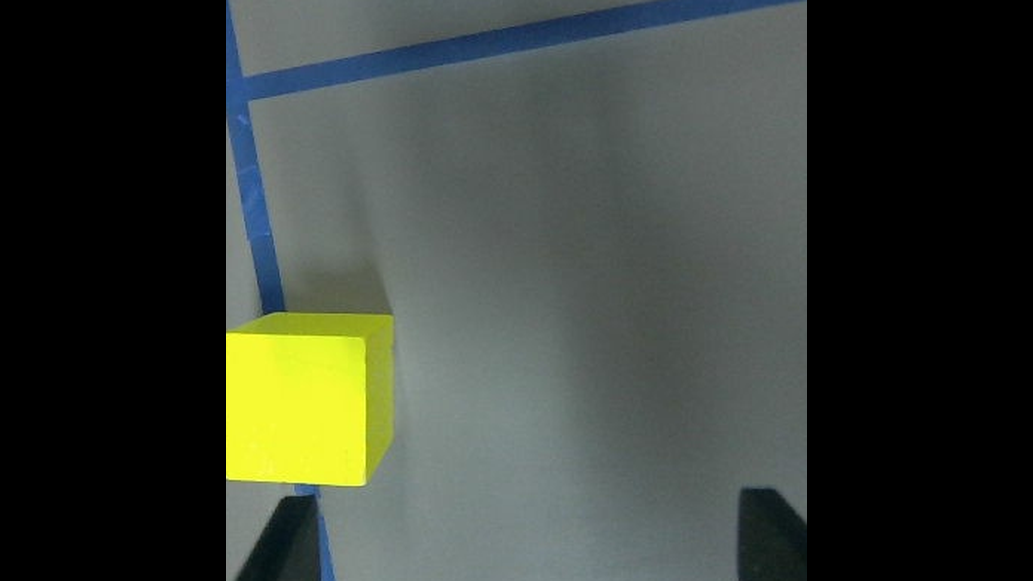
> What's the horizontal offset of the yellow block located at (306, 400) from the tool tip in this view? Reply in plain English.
2.6 inches to the left, approximately.
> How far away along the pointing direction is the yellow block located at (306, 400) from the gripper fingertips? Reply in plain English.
2.7 inches.
